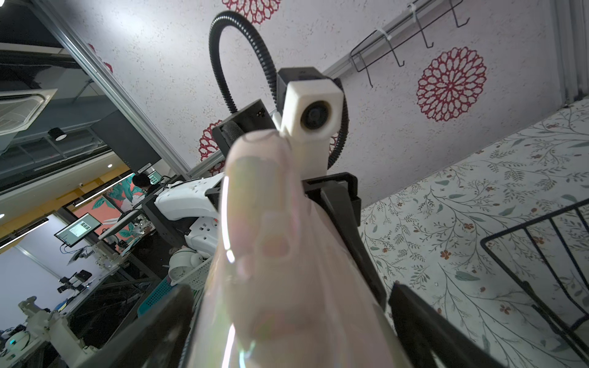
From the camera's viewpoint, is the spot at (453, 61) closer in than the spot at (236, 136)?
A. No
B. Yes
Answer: A.
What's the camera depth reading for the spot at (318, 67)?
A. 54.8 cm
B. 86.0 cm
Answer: A.
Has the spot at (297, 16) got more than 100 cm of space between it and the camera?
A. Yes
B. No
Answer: B.
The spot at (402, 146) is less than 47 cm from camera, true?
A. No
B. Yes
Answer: A.
